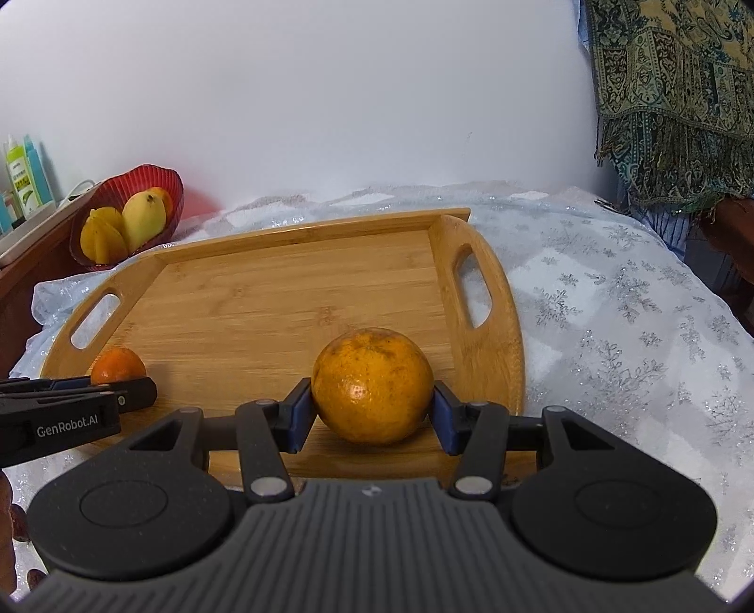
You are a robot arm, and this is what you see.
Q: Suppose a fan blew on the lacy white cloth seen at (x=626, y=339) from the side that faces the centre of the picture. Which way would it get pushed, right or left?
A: right
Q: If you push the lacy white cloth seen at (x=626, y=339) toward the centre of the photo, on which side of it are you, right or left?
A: right
